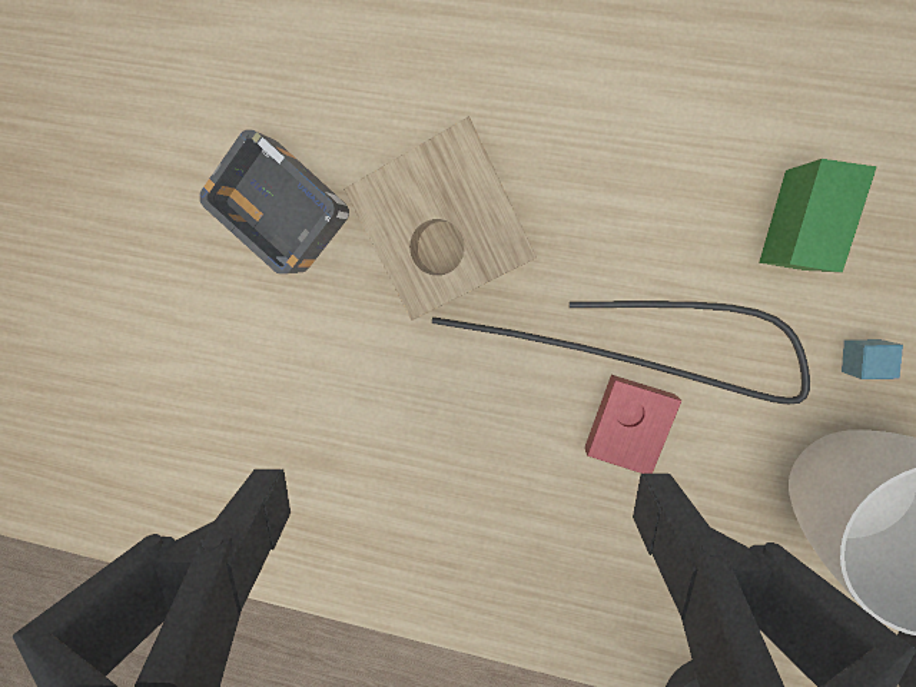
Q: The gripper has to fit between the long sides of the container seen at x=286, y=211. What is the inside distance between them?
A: Around 5.6 cm
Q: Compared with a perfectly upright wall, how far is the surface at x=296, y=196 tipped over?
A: Around 90°
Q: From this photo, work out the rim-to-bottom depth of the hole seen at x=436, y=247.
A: Around 2.6 cm
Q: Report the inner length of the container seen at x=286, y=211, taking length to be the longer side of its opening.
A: Around 7.5 cm
